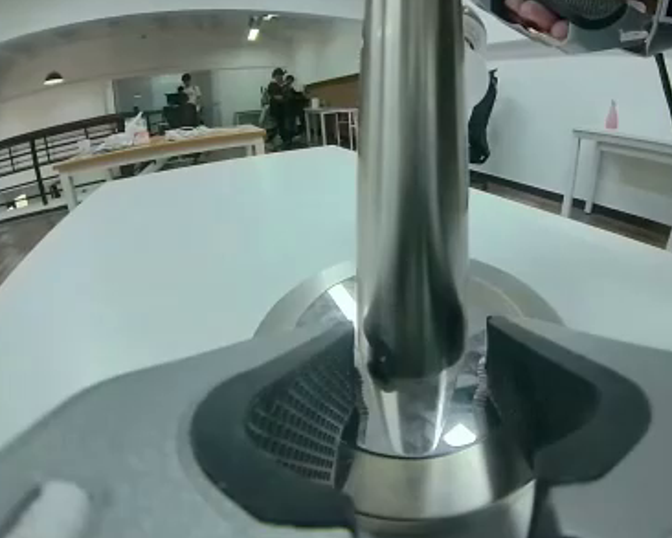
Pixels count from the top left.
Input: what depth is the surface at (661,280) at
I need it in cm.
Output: ~16 centimeters
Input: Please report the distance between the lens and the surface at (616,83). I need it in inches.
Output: ~40 inches
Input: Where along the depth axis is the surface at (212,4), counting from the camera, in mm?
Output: ~2384 millimeters
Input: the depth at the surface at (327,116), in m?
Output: ~4.67 meters
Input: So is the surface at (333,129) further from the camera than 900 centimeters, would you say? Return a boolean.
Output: False
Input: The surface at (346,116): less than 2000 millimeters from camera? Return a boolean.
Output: False
